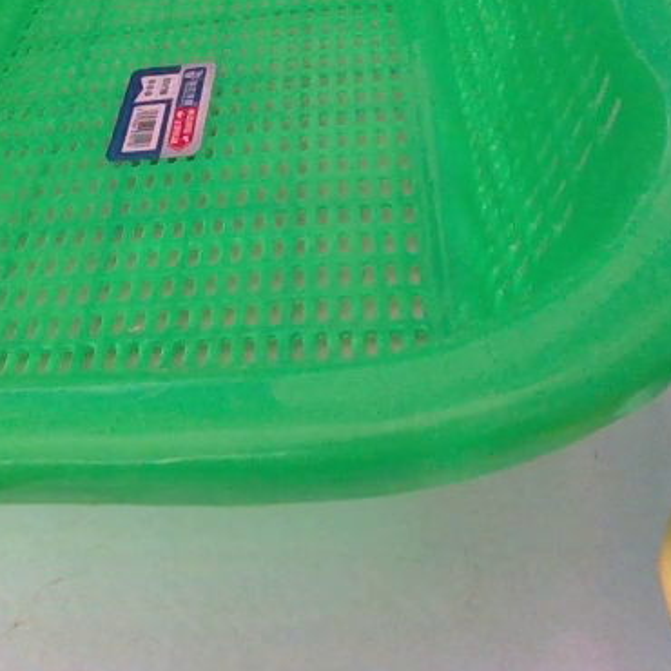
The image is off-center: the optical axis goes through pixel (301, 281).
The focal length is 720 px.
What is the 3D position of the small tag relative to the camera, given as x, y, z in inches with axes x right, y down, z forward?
-2.0, -2.3, 10.5
